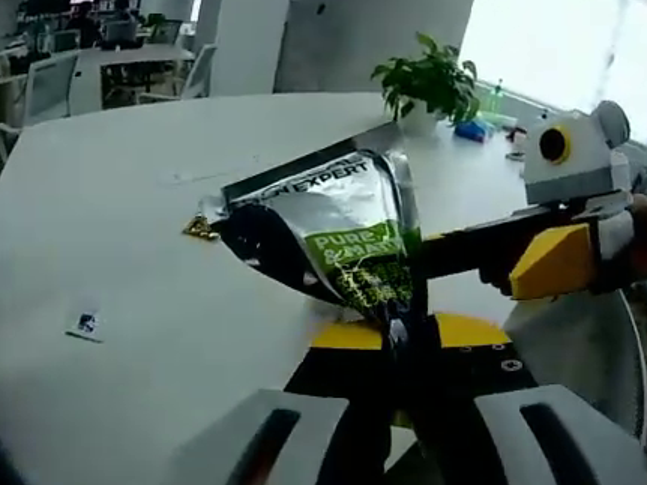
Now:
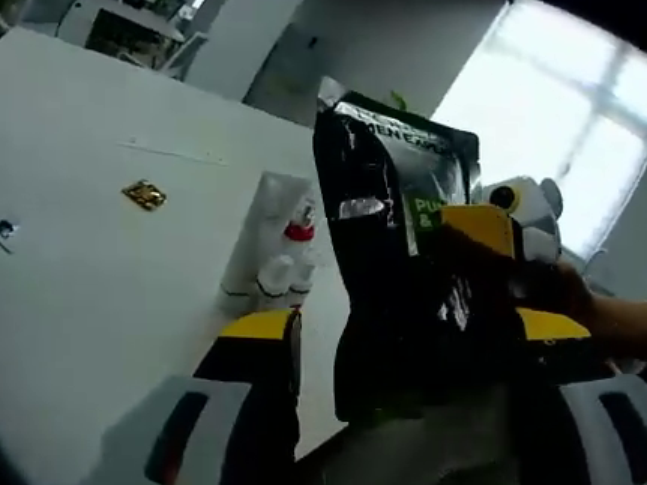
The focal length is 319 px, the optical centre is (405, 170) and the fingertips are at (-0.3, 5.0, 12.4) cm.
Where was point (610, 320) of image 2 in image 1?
out of view
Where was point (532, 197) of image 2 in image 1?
[586, 139]
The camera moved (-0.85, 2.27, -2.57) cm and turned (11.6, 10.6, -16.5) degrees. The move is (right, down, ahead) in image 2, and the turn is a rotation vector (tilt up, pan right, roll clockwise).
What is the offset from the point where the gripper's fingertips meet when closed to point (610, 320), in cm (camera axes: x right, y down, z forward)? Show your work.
Same point in image 1: out of view, so can't triangulate
Estimated depth ≈ 23.2 cm
Right of the camera ≈ 19.5 cm
Down from the camera ≈ 14.3 cm
Offset = (right, down, depth) - fingertips = (19.5, 14.3, 23.2) - (-0.3, 5.0, 12.4) = (19.8, 9.3, 10.8) cm
Between the fingers? no
